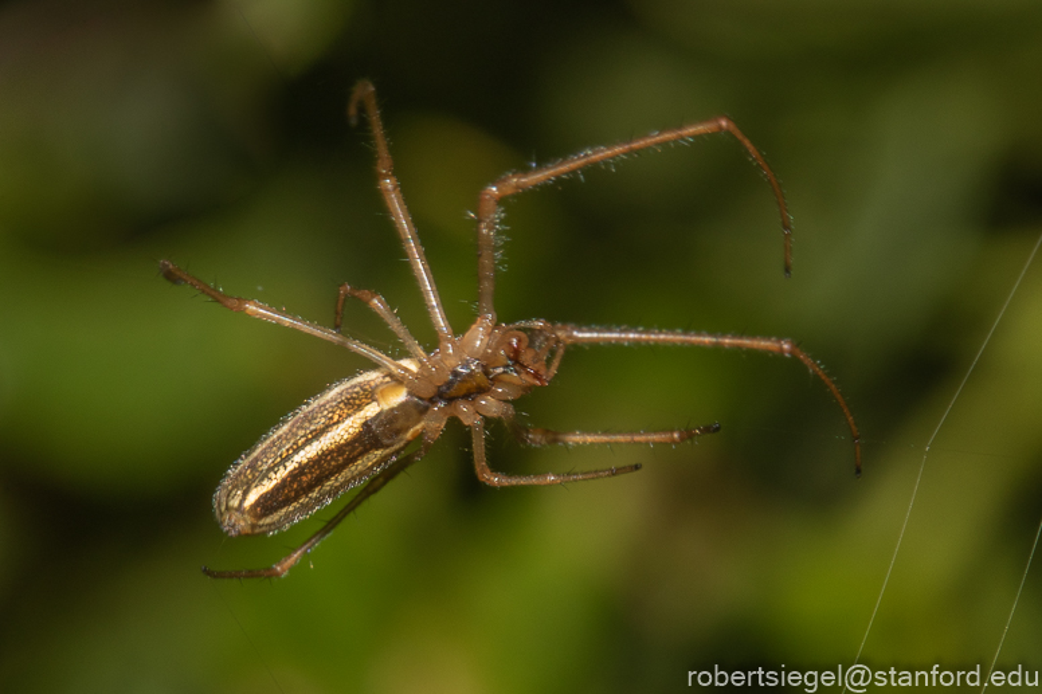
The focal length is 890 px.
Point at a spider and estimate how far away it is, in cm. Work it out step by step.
Location: (439, 375)
Edges: (214, 498), (783, 203)
Apparent size = √((783 − 214)² + (498 − 203)²) = 641 px
Physical size ≈ 1.7 cm
Depth = focal length × physical size / apparent size = 890 × 1.7 / 641 = 2.4 cm
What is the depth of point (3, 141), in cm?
2.5
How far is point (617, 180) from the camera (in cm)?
2.8
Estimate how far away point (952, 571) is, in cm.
2.3
